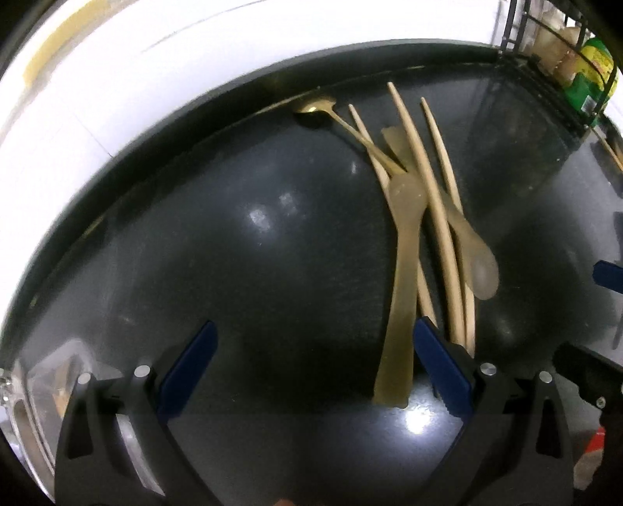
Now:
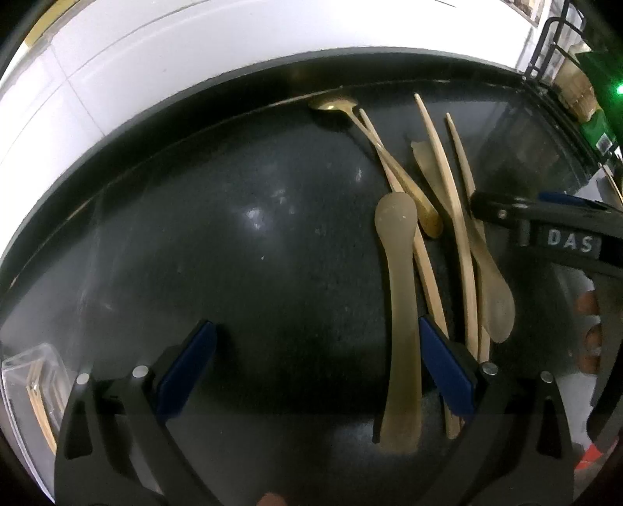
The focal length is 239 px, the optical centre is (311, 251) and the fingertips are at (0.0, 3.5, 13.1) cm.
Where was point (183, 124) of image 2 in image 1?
[183, 139]
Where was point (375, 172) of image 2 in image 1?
[360, 162]
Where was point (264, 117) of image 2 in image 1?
[253, 124]
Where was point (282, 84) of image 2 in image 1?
[265, 92]
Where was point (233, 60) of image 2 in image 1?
[221, 76]
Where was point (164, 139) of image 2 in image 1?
[166, 154]
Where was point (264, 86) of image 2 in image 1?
[249, 96]
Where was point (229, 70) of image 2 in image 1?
[217, 86]
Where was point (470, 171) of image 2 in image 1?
[445, 148]
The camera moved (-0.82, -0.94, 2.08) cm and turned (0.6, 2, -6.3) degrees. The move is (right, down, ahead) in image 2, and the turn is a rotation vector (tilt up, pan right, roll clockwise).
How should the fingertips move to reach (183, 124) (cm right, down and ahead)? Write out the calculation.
Match in image 1: (183, 139)
Lens distortion: too large to triangulate
Depth ~ 15.8 cm
Right of the camera ~ -10.7 cm
Down from the camera ~ -10.7 cm
From the fingertips = (right, down, depth) - fingertips = (-10.7, -10.7, 15.8) - (0.0, 3.5, 13.1) = (-10.7, -14.2, 2.7) cm
Between the fingers? no
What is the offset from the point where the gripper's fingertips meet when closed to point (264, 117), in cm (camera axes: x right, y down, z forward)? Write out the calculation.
Match in image 1: (253, 124)
Lens distortion: too large to triangulate
Depth ~ 17.3 cm
Right of the camera ~ -3.9 cm
Down from the camera ~ -11.2 cm
From the fingertips = (right, down, depth) - fingertips = (-3.9, -11.2, 17.3) - (0.0, 3.5, 13.1) = (-3.9, -14.7, 4.2) cm
Between the fingers? no
